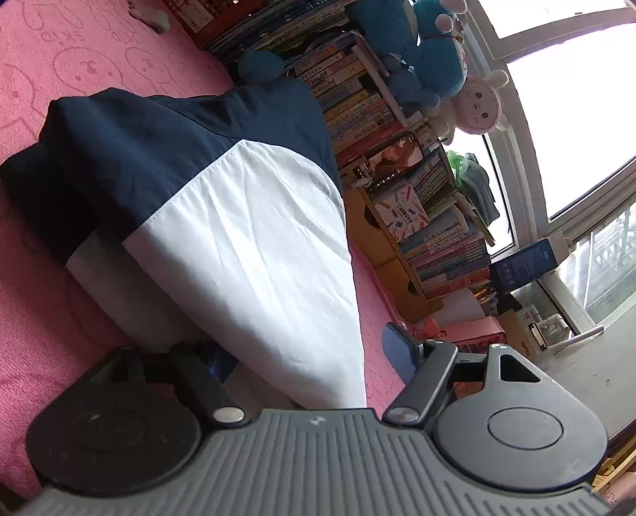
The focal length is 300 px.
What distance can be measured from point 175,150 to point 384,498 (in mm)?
134

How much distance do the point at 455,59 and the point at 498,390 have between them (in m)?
0.63

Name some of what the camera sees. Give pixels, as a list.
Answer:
- pink carpet (48, 302)

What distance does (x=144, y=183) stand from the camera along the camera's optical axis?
0.284 ft

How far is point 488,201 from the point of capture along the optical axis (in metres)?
0.72

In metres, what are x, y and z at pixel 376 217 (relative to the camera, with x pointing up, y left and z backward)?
(0.086, -0.130, -0.639)

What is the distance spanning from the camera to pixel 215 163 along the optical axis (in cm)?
13.0

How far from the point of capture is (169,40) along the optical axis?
28.9 centimetres

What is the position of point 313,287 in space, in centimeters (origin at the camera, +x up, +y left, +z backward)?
(-1.7, 0.2, -16.5)

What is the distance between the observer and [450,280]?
2.607 ft

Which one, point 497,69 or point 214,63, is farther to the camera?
point 497,69

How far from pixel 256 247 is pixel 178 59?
1.097 feet

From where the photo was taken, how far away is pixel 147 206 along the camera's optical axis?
0.09 metres

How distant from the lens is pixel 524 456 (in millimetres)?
37

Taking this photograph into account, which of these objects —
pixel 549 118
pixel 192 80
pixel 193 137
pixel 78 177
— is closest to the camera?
pixel 78 177

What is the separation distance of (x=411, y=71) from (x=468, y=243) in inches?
18.10

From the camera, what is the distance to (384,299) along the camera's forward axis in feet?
2.21
